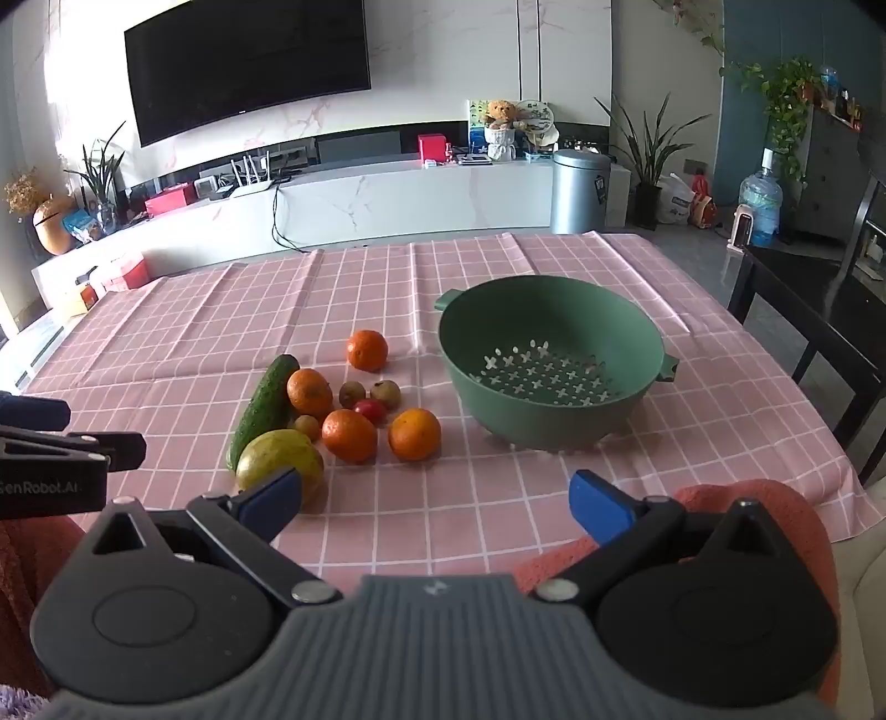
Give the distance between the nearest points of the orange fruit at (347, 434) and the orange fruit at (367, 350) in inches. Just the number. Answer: 4
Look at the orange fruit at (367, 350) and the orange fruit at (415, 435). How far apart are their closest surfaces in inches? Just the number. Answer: 4
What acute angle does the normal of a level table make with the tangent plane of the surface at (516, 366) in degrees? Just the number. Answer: 84
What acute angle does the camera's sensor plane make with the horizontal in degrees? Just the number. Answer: 52
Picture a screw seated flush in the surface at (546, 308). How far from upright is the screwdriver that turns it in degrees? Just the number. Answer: 76
